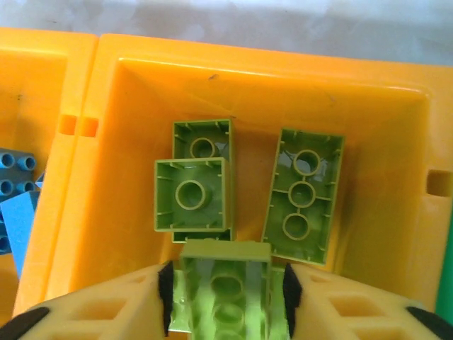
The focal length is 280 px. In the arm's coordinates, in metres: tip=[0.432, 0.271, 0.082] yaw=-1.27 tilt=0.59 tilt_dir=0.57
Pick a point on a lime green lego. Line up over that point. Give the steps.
Lime green lego: pixel (226, 283)
Where the gripper would land: (229, 276)
Error right in the image ≈ -0.002 m
Error up in the image ≈ -0.004 m
Image right, in the arm's axes = (cos(yaw), sin(yaw)) = (cos(-1.27), sin(-1.27)) = (0.296, -0.955)
Image up, in the arm's axes = (-sin(yaw), cos(yaw)) = (0.955, 0.296)
Move = error right * image right + error up * image up = -0.002 * (0.296, -0.955) + (-0.004) * (0.955, 0.296) = (-0.004, 0.001) m
New position = tip + move = (0.432, 0.271) + (-0.004, 0.001) = (0.428, 0.272) m
Distance to move = sqrt((-0.004)^2 + 0.001^2) = 0.004 m
Lined up already (within 0.02 m)? 0.004 < 0.02, so yes
